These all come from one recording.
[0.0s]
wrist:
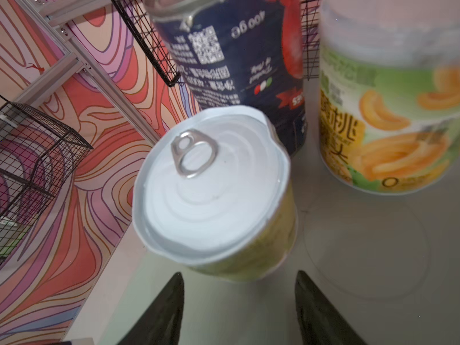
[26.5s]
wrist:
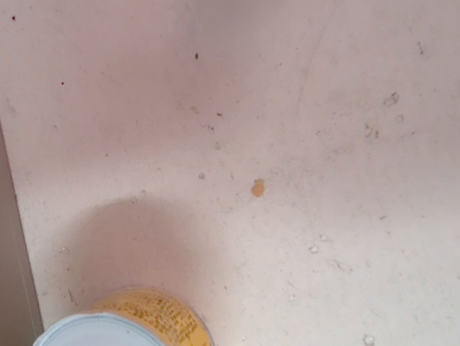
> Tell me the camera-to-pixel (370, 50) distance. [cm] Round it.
Looks like 22 centimetres.
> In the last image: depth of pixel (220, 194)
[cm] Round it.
The camera is 22 centimetres from pixel (220, 194).
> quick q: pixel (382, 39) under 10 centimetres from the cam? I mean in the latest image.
No.
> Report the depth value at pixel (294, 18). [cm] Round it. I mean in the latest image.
Around 22 centimetres.
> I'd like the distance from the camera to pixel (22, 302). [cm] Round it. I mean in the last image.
20 centimetres, roughly.
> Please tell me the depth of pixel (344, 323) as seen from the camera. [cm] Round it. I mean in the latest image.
21 centimetres, roughly.
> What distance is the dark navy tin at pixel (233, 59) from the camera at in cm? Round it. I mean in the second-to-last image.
Close to 8 centimetres.
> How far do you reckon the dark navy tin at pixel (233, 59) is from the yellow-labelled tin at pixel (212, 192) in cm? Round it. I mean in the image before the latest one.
Around 5 centimetres, point to point.
